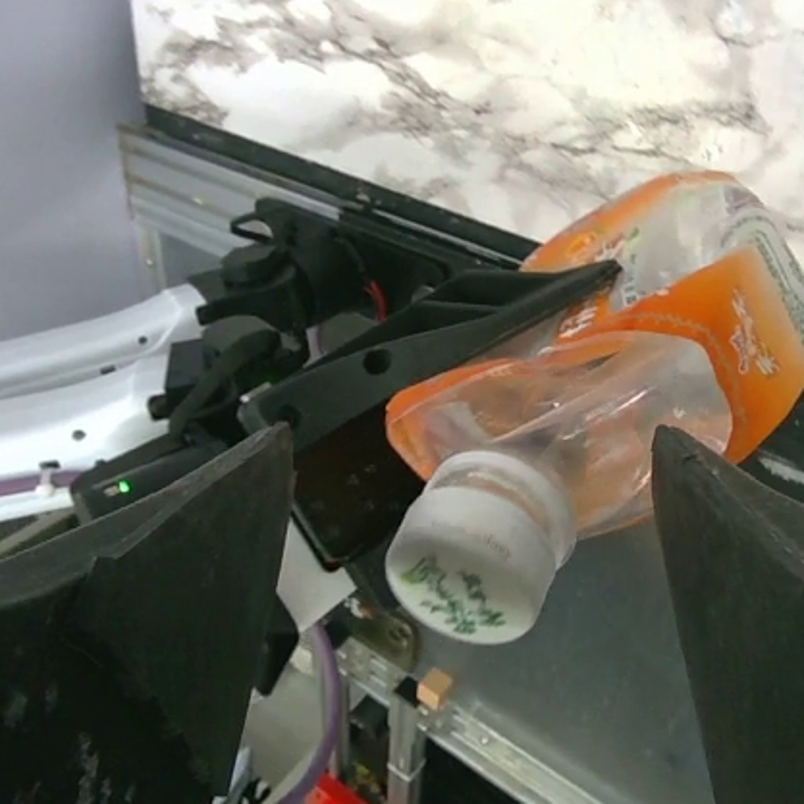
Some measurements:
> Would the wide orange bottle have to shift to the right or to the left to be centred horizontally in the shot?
left
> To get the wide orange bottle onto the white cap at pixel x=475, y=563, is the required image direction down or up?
down
